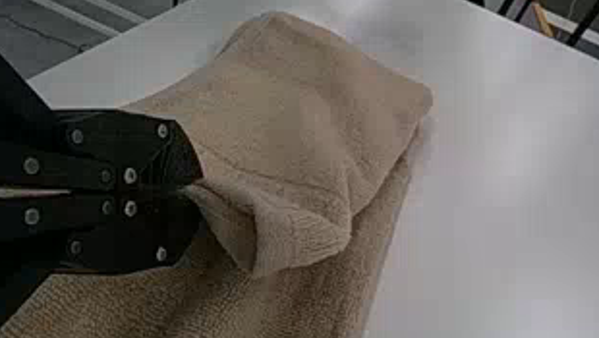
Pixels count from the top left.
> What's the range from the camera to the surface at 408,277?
About 24.3 centimetres
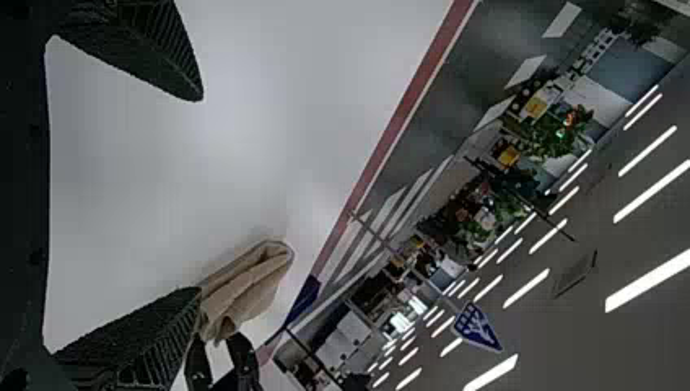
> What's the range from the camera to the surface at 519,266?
About 802.1 centimetres
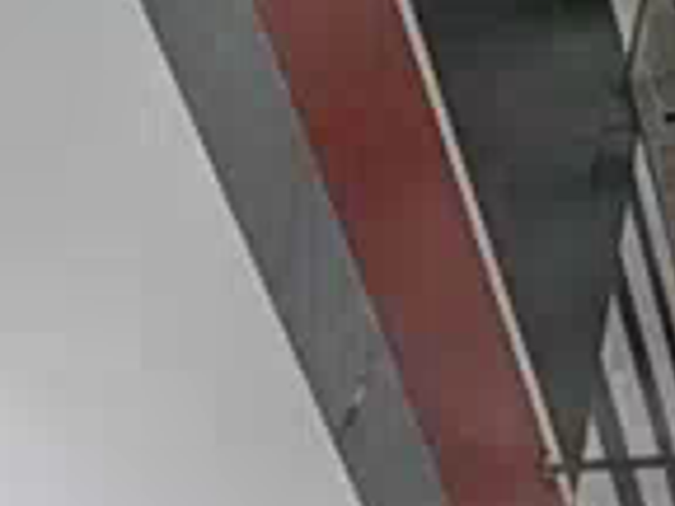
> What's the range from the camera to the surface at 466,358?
About 323.5 centimetres
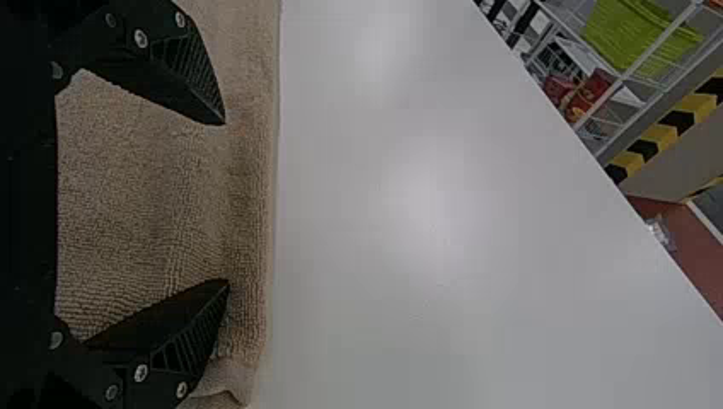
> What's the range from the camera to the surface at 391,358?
About 19.7 centimetres
